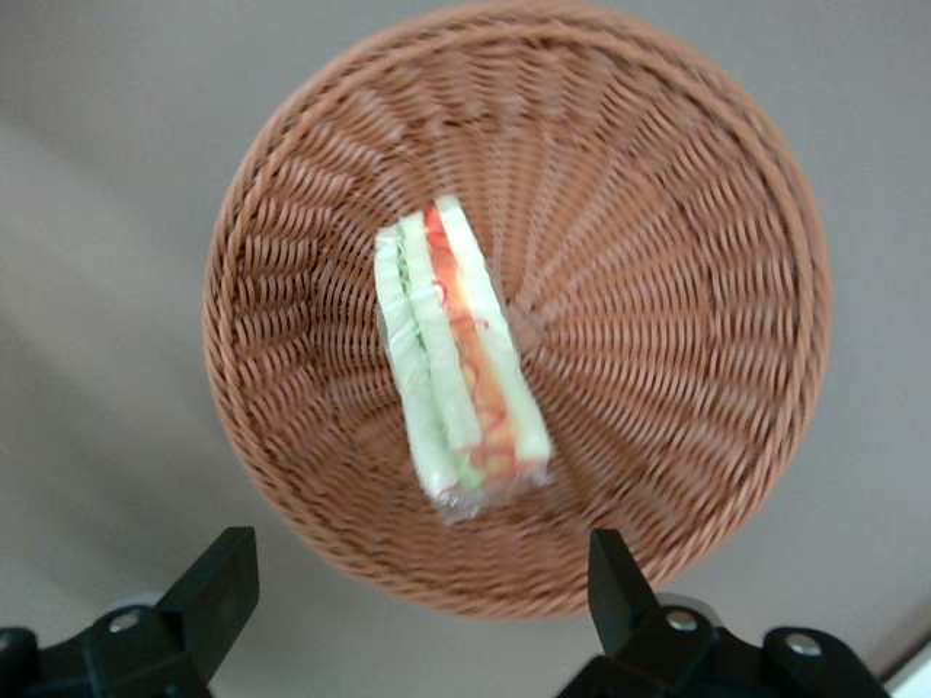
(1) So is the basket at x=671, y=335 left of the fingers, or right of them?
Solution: Right
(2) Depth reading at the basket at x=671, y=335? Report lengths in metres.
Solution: 0.299 m
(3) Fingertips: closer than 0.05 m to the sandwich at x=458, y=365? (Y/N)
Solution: N
